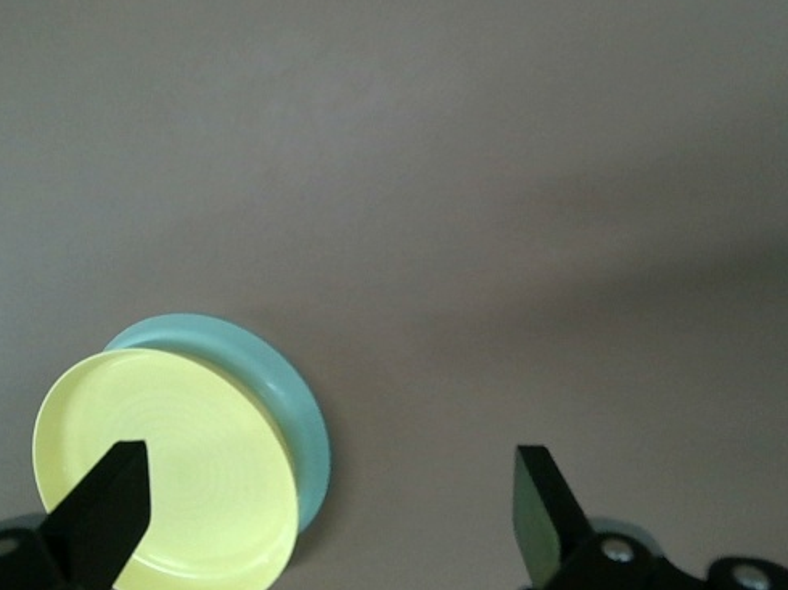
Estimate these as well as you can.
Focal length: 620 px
Along the tool axis, the yellow plate at <168, 499> sits beyond the tool tip by 23.9cm.
With respect to the gripper tips, the lateral displacement of the yellow plate at <168, 499> is 13.0cm left.
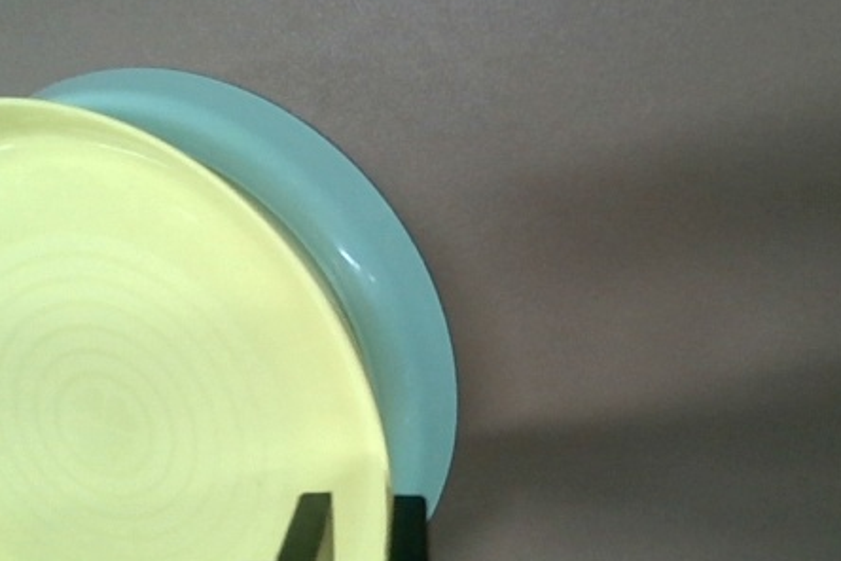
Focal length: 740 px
Along the tool axis, the yellow plate at <89, 385> sits beyond the tool tip by 4.5cm.
With respect to the gripper tips, the lateral displacement of the yellow plate at <89, 385> is 8.0cm left.
